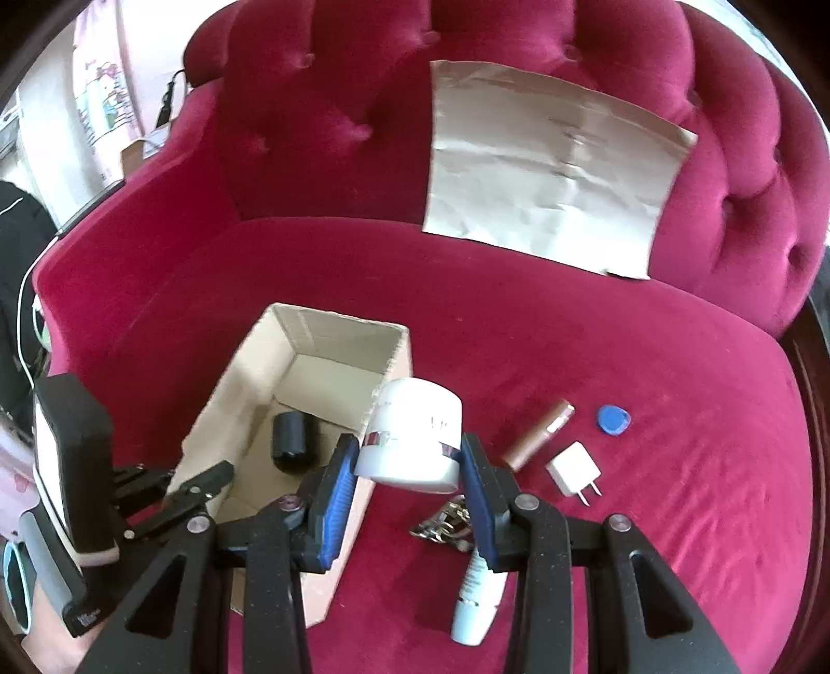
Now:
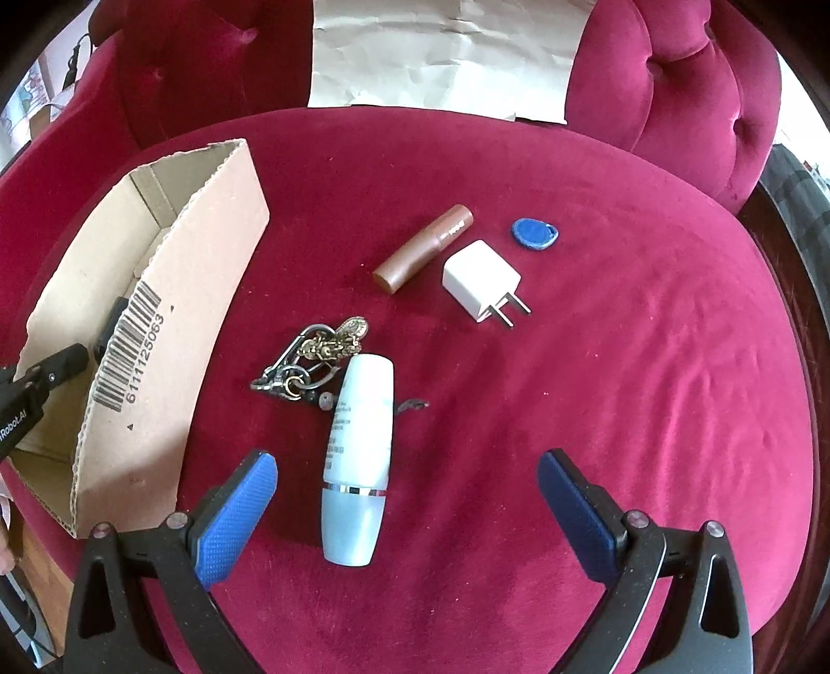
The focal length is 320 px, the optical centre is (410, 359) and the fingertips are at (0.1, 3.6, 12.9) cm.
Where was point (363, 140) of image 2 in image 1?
[483, 297]
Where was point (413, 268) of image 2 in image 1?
[529, 456]
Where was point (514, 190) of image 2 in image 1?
[602, 370]
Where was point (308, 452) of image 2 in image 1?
[446, 575]
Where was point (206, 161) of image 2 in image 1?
[368, 333]
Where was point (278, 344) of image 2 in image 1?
[428, 501]
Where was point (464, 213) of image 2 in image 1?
[567, 408]
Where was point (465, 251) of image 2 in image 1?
[566, 451]
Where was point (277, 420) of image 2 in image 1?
[426, 552]
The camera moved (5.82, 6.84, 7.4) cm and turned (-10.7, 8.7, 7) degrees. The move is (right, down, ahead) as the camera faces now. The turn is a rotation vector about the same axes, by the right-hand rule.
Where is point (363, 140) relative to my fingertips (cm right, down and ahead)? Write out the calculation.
Same point in image 1: (483, 297)
Lens distortion: too large to triangulate
Estimated depth: about 24.0 cm
Right of the camera: about -4.2 cm
Down from the camera: about -20.0 cm
Offset = (right, down, depth) - fingertips = (-4.2, -20.0, 24.0) - (0.1, 3.6, 12.9) = (-4.3, -23.6, 11.1) cm
Between the fingers? no
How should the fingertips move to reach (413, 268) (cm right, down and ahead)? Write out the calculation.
Same point in image 1: (529, 456)
Lens distortion: too large to triangulate
Estimated depth: about 16.8 cm
Right of the camera = (x - centre x) * depth / focal length = (413 - 410) * 16.8 / 320 = 0.2 cm
Down from the camera = (y - centre y) * depth / focal length = (268 - 359) * 16.8 / 320 = -4.8 cm
Offset = (right, down, depth) - fingertips = (0.2, -4.8, 16.8) - (0.1, 3.6, 12.9) = (0.1, -8.4, 3.9) cm
Between the fingers? no
